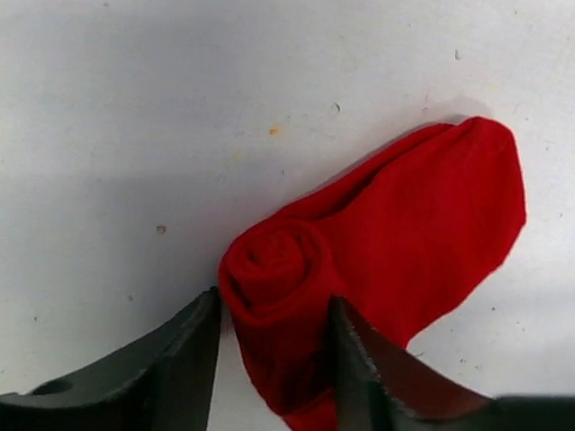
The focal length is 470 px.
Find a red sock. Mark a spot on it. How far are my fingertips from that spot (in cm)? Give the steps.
Where the fingertips would meet: at (274, 304), depth ≈ 14.9 cm
Red sock: at (410, 230), depth ≈ 16.6 cm
Ahead = object depth − fingertip depth = 16.6 − 14.9 = 1.7 cm
Right of the fingertips ≈ 4.7 cm
Down from the fingertips ≈ -2.4 cm
Distance = √(ahead² + right² + down²) = √(1.7² + 4.7² + (-2.4)²) = 5.5 cm
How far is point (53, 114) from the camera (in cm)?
10.9
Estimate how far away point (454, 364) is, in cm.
24.1
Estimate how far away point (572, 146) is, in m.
0.210
